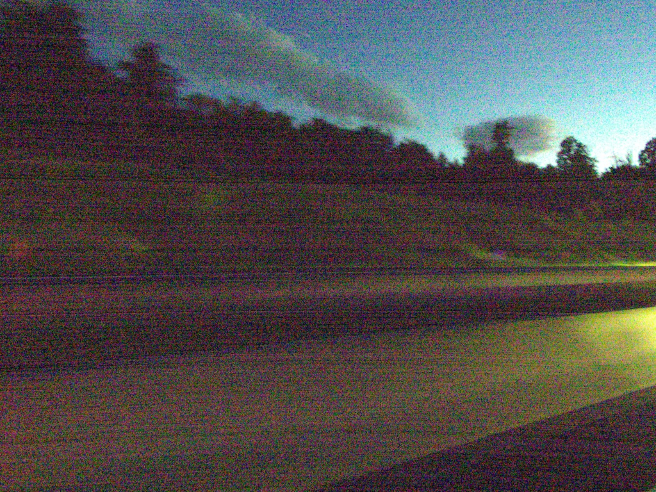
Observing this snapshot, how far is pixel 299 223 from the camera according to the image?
2972cm

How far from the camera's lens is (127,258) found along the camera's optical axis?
2111 cm

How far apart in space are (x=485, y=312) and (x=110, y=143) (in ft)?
181

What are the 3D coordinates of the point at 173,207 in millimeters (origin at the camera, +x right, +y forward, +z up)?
(-9951, 26864, 2410)

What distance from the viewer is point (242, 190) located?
3138 centimetres

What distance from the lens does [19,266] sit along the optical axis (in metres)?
18.5

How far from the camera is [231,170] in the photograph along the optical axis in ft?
193

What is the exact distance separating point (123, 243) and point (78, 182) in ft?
23.2

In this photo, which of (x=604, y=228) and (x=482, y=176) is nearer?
(x=604, y=228)

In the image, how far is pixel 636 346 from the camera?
4598 millimetres

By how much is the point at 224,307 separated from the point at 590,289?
21.1 feet

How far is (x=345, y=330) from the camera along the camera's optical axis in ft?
12.9

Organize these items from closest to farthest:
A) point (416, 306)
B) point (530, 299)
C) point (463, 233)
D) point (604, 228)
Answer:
point (416, 306), point (530, 299), point (463, 233), point (604, 228)

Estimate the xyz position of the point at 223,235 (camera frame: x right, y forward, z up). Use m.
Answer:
(-6.46, 25.53, 0.59)

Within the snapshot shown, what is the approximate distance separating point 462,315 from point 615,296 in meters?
4.06

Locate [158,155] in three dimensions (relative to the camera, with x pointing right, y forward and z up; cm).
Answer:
(-2036, 5035, 1057)

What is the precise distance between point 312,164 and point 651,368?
216ft

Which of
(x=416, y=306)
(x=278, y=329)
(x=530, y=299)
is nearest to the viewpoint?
(x=278, y=329)

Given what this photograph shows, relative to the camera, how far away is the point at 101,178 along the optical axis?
27555mm

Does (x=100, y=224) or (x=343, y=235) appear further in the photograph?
(x=343, y=235)

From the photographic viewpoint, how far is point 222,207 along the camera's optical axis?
93.9 feet

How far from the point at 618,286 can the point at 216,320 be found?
7323 mm

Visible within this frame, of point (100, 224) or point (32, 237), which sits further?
point (100, 224)
